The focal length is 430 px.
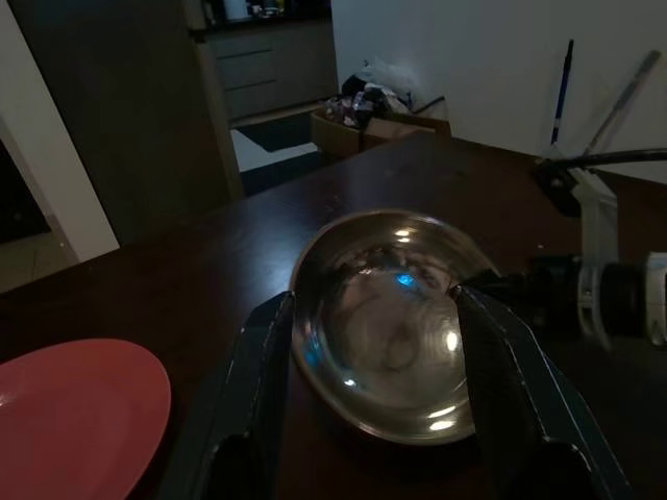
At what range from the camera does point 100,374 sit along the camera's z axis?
38.6cm

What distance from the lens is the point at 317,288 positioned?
360 mm

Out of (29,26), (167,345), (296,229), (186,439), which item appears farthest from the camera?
(29,26)

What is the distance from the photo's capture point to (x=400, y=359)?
0.34 metres

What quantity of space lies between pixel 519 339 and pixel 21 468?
0.39 meters

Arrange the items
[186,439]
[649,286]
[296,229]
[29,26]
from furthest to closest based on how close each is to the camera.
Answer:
[29,26] → [296,229] → [649,286] → [186,439]

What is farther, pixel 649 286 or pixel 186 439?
pixel 649 286

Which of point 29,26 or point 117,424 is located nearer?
point 117,424

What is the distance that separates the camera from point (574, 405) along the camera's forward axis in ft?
0.23

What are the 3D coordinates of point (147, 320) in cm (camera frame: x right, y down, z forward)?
(-20.5, 7.7, 45.6)

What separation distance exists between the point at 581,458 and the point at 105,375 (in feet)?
1.36

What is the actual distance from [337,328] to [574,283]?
7.03 inches

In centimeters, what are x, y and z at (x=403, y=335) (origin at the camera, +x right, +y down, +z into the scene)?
(5.4, 7.2, 35.2)

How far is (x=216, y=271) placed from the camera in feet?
1.71

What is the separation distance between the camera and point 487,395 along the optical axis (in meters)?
0.08

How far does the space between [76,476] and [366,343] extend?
0.23 meters

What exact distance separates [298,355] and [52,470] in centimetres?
20.3

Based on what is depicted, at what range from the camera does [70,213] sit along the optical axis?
1100 mm

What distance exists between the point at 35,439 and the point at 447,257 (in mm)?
370

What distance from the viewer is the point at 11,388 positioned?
1.255 ft

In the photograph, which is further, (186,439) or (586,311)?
(586,311)

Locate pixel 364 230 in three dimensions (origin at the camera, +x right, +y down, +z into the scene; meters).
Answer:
(0.023, -0.017, 0.382)

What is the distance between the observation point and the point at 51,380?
1.264 feet
